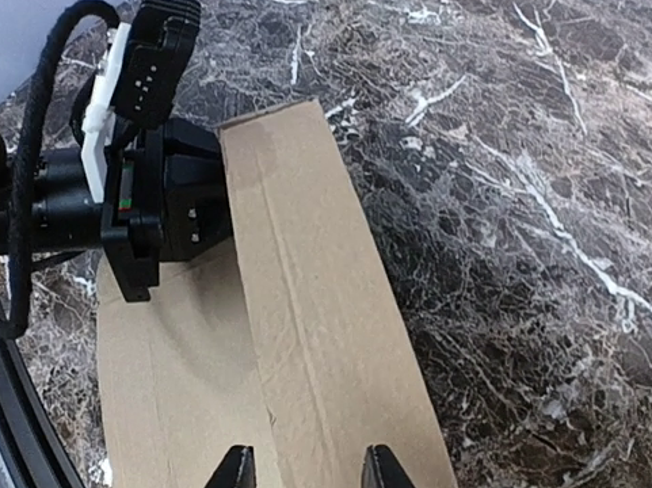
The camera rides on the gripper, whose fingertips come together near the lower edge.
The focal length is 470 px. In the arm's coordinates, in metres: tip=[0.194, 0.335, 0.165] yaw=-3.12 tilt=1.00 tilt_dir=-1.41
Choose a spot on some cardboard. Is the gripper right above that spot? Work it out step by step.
Cardboard: at (269, 344)
Spot straight below the gripper: (333, 470)
Error right in the image ≈ -0.020 m
Error up in the image ≈ 0.039 m
Image right, in the arm's axes = (cos(yaw), sin(yaw)) = (cos(-3.12), sin(-3.12)) = (-1.000, -0.022)
Image up, in the arm's axes = (-sin(yaw), cos(yaw)) = (0.022, -1.000)
Move = error right × image right + error up × image up = -0.020 × (-1.000, -0.022) + 0.039 × (0.022, -1.000) = (0.021, -0.039) m
Target = tip + move = (0.194, 0.335) + (0.021, -0.039) = (0.215, 0.296) m
Length of the move = √(0.021² + (-0.039)²) = 0.044 m
Lined up (within 0.02 m)? 0.044 ≥ 0.02, so no
